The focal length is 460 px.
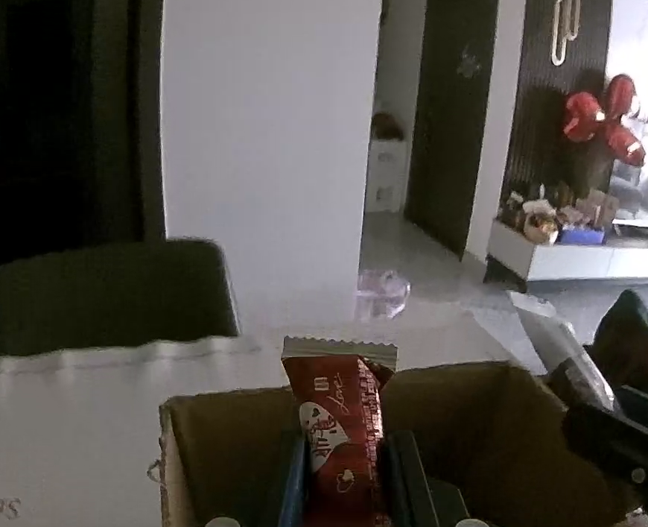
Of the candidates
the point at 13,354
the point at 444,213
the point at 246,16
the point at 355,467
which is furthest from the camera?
the point at 444,213

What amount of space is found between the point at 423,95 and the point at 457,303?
176.2 centimetres

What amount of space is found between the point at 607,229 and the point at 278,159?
2060mm

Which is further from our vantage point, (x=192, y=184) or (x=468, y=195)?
(x=468, y=195)

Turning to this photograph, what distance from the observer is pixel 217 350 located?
1.816 ft

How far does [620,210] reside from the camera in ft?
8.250

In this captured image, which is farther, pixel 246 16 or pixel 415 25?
pixel 415 25

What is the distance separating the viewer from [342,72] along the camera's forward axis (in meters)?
1.229

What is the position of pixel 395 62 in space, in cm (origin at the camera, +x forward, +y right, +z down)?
(357.8, 57.8, -170.5)

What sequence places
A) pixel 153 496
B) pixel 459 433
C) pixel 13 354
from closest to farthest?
pixel 459 433, pixel 153 496, pixel 13 354

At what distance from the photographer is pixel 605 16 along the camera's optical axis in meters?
2.067

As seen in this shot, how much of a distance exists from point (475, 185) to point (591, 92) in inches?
37.51

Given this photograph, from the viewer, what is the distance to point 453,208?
293.8 centimetres

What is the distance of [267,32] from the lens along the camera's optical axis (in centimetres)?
112.7

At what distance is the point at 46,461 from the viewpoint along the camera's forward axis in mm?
358

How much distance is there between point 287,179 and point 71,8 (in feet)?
2.905

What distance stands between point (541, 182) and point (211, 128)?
1986 mm

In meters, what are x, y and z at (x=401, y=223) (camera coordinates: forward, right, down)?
(3.451, 0.581, -0.306)

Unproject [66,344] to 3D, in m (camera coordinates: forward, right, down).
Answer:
(0.539, -0.346, 0.097)

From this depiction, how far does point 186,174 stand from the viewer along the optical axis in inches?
47.88

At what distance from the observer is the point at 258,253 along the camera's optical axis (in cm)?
137.5

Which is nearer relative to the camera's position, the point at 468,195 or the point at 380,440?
the point at 380,440

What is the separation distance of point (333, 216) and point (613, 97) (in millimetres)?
2059
